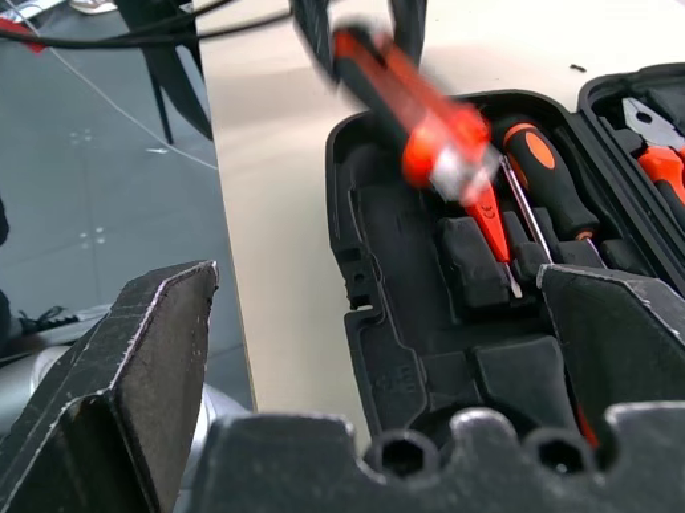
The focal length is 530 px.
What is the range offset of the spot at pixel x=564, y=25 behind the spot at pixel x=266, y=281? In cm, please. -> 13.9 cm
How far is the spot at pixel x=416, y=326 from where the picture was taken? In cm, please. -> 23.5 cm
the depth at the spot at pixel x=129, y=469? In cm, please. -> 6.3 cm
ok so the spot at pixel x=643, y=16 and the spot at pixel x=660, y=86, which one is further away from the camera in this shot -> The spot at pixel x=643, y=16
